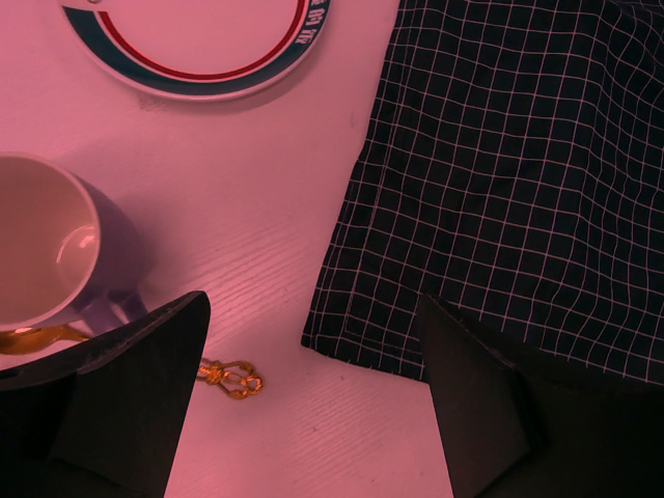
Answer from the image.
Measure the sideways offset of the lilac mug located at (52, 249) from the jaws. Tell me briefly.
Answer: Probably 182 mm left.
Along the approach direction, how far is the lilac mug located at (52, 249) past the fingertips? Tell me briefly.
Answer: Around 93 mm forward.
